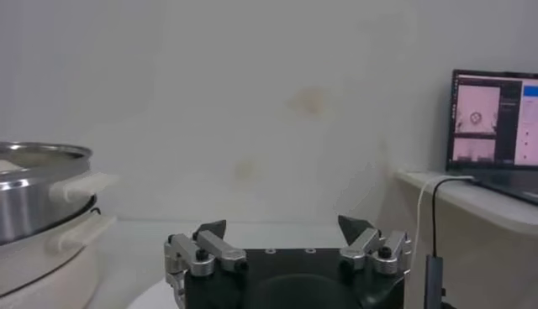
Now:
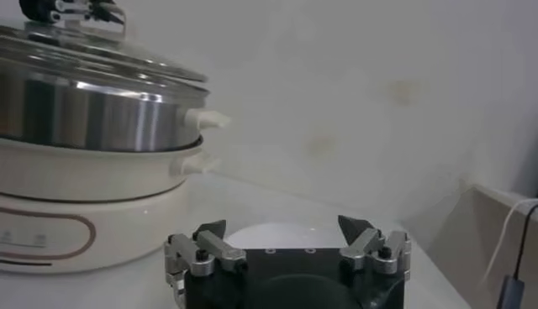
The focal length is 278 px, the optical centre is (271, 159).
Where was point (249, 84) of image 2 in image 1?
[159, 125]
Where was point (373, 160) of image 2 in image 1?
[298, 171]
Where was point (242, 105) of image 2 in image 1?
[158, 147]
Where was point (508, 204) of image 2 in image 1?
[420, 186]
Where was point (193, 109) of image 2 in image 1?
[61, 181]
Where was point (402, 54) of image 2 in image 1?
[297, 67]
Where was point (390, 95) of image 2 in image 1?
[297, 107]
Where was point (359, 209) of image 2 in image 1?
[297, 220]
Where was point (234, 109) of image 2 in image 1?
[151, 153]
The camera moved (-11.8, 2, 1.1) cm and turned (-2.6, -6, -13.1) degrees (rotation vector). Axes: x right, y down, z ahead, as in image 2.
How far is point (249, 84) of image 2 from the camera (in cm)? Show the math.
Match in image 1: (159, 125)
Lens distortion: small
Corrected for the turn = (159, 125) rotated by (2.6, 6, 13.1) degrees = (202, 93)
Disparity in x = 202 - 249 = -47 px
Pixels from centre = 202 - 271 = -69 px
Depth = (focal length * move right - pixels from centre * move ahead) / disparity = (278 * (-11.8) - (-69) * 1.1) / (-47) = (-3280.4 - (-75.9)) / (-47) = -3204.5 / (-47) = 68.2 cm
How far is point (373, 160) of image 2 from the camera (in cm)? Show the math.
Match in image 1: (298, 171)
Lens distortion: small
Corrected for the turn = (298, 171) rotated by (2.6, 6, 13.1) degrees = (325, 168)
Disparity in x = 325 - 373 = -48 px
Pixels from centre = 325 - 271 = 54 px
Depth = (focal length * move right - pixels from centre * move ahead) / disparity = (278 * (-11.8) - 54 * 1.1) / (-48) = (-3280.4 - 59.4) / (-48) = -3339.8 / (-48) = 69.6 cm
